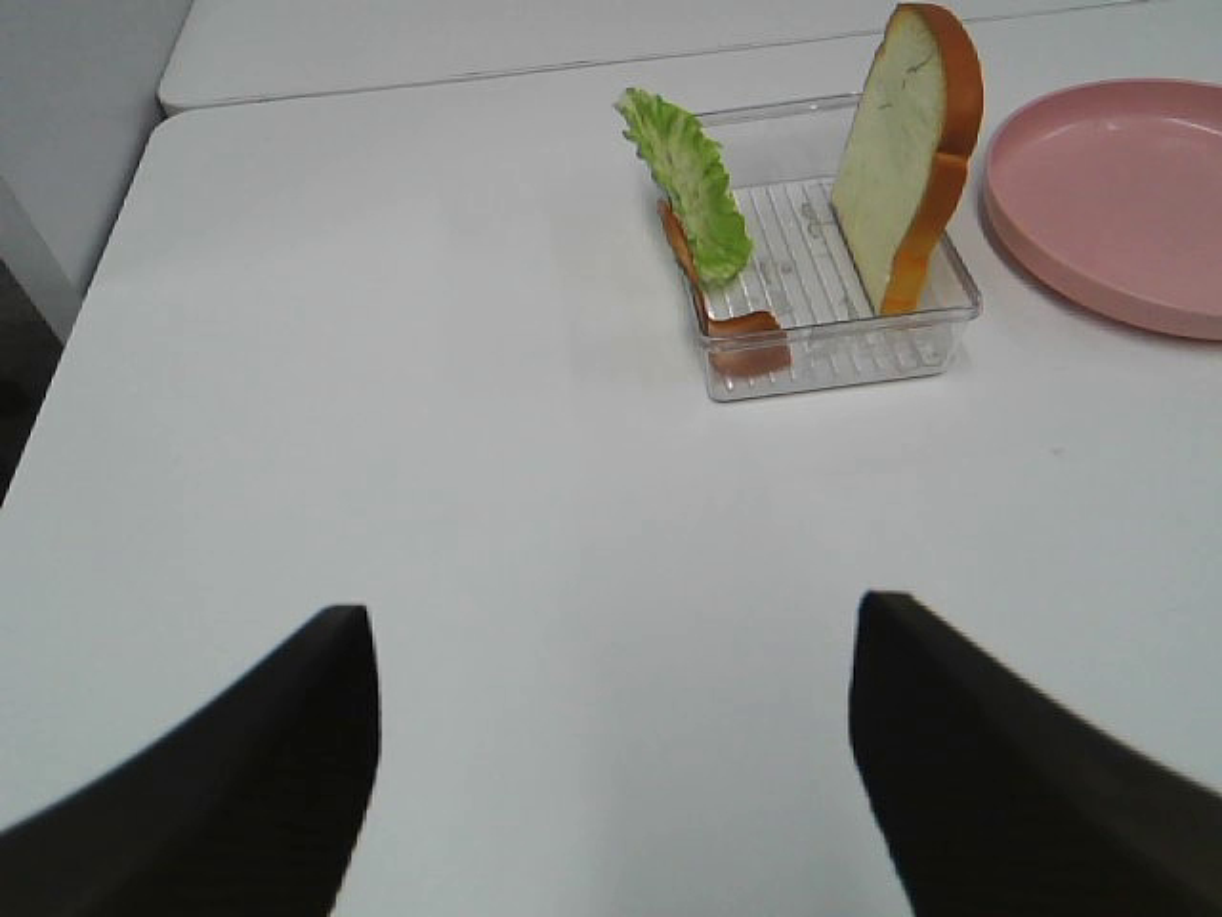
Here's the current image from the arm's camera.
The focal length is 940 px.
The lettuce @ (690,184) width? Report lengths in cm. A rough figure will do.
4 centimetres.
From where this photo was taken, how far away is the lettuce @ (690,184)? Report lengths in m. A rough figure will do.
0.51 metres.
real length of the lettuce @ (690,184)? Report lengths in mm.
110 millimetres.
